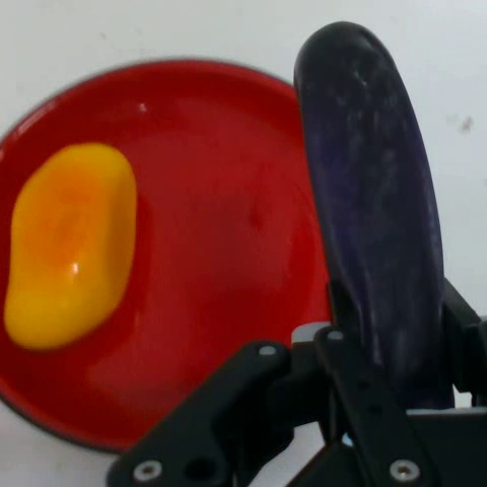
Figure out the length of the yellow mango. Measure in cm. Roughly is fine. ~11 cm
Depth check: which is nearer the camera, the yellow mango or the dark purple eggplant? The dark purple eggplant
